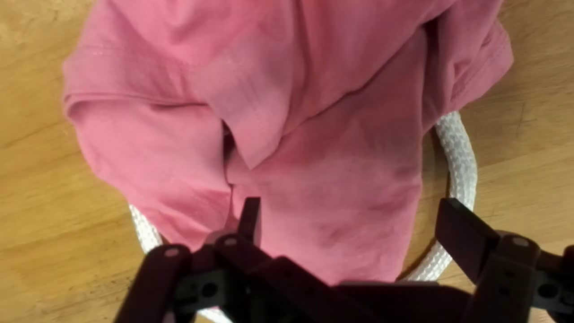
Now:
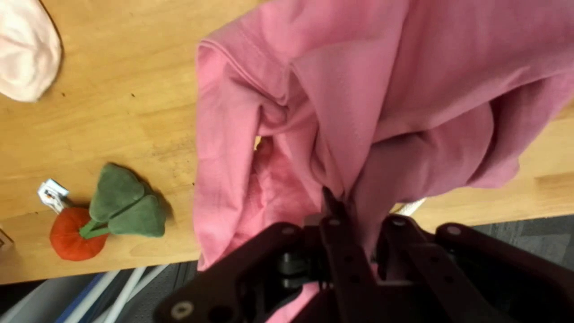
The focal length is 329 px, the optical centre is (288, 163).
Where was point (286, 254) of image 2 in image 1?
on the gripper
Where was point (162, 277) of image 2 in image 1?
out of view
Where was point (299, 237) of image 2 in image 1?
on the gripper
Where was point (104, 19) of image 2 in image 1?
out of view
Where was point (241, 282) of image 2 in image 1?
on the gripper
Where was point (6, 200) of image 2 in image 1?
out of view
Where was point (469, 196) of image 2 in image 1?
out of view
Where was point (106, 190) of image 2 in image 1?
out of view
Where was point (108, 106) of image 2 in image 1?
out of view
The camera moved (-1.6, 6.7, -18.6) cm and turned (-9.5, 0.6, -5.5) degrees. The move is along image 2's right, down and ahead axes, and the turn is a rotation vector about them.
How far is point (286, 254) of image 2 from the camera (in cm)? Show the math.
Match in image 1: it moves with the camera, so can't triangulate
Depth ≈ 11.3 cm
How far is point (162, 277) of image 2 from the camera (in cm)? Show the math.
Match in image 1: out of view, so can't triangulate
Depth ≈ 122.5 cm
